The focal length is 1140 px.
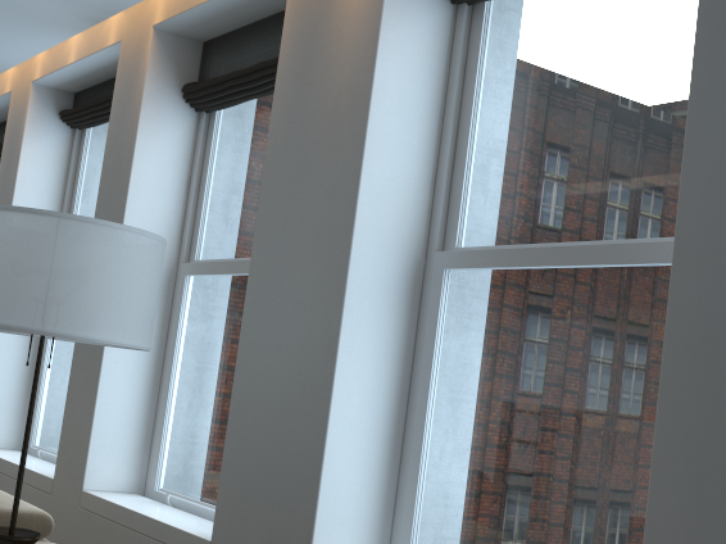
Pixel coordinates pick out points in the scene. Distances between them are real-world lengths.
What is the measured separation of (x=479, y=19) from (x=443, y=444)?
5.02 ft

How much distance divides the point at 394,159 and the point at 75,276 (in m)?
1.23

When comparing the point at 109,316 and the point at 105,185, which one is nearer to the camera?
the point at 109,316

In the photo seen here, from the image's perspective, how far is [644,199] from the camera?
132 inches

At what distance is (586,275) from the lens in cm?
344

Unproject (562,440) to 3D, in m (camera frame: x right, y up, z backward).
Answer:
(0.60, -0.50, -3.41)

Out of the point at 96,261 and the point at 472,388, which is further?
the point at 472,388

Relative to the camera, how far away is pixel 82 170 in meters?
7.26

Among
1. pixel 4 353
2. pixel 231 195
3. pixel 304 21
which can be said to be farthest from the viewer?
pixel 4 353

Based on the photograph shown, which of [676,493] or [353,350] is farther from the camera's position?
[353,350]

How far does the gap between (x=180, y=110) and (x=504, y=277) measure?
8.60 feet

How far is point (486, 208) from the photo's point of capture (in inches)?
155

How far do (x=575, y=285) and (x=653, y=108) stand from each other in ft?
1.89

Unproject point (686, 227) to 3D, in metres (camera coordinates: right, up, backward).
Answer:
(0.78, 0.11, -2.74)

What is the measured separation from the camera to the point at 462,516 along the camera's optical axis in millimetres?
3718

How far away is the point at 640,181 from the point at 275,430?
1594mm

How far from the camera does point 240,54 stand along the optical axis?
5498mm

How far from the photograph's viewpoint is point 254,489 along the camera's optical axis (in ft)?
13.7

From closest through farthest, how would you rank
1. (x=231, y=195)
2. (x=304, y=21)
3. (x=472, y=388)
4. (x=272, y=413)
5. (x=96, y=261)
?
1. (x=96, y=261)
2. (x=472, y=388)
3. (x=272, y=413)
4. (x=304, y=21)
5. (x=231, y=195)

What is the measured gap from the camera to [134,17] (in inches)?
234

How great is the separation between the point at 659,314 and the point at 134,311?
1.58 meters

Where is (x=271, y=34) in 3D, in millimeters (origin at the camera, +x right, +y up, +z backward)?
(-426, 1104, -5275)

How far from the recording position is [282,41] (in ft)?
15.0
